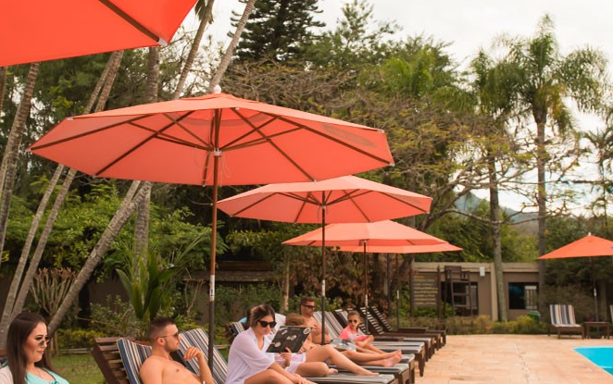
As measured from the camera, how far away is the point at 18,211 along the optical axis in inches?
658

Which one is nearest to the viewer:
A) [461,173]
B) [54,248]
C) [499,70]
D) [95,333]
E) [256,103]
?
[256,103]

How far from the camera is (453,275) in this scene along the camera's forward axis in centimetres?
2299

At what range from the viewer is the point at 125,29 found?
2.90 m

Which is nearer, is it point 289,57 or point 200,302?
point 200,302

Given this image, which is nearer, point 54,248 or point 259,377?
point 259,377

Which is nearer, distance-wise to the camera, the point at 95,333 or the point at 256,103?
the point at 256,103

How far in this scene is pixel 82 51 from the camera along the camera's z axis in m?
3.10

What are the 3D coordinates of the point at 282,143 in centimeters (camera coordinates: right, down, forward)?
(-19, -38, 612)

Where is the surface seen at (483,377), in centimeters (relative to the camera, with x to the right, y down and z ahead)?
(250, 262, 1115)

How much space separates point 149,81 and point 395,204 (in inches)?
133

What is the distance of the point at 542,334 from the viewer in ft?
68.7

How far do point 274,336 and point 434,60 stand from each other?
18352 mm

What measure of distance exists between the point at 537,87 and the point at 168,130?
64.6 ft

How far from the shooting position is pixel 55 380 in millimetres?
3946

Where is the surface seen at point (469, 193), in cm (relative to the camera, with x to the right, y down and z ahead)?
(451, 5, 2190)

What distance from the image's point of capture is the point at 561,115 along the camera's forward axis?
76.7 feet

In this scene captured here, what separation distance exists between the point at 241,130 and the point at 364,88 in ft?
46.3

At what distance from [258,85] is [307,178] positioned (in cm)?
1233

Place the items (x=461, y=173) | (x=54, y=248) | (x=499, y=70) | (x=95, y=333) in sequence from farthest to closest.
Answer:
(x=499, y=70) > (x=461, y=173) > (x=54, y=248) > (x=95, y=333)

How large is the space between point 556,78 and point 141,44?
22.3 meters

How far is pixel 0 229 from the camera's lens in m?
6.87

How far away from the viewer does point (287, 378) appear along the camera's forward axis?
5786mm
